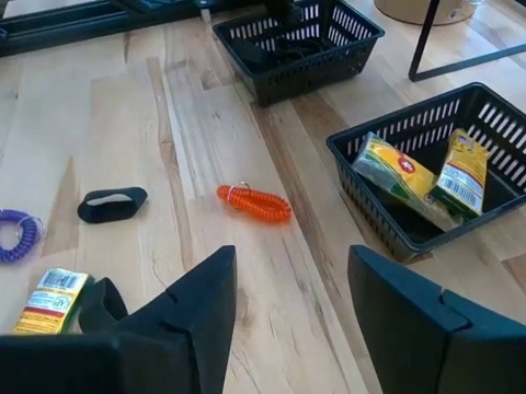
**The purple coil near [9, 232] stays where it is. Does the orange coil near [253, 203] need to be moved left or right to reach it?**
left

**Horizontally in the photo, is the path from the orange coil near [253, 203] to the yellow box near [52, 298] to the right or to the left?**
left

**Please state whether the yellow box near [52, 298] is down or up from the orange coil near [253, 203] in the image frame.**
down

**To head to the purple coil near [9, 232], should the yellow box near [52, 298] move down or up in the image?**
up

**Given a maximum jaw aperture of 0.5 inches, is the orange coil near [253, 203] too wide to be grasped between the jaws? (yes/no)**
yes

